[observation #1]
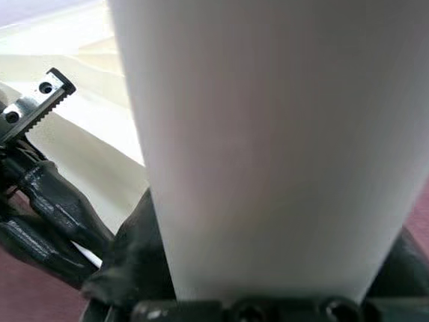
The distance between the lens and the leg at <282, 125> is 49 mm.
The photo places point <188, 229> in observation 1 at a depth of 67 mm.
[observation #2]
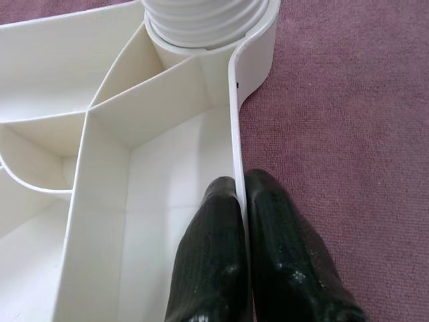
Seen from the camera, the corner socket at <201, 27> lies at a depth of 116 mm.
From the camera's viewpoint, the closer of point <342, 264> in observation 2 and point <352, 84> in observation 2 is point <342, 264> in observation 2.
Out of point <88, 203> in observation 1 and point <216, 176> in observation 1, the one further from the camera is point <88, 203> in observation 1.
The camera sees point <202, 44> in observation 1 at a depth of 46 mm.
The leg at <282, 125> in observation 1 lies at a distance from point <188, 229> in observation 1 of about 32 mm.
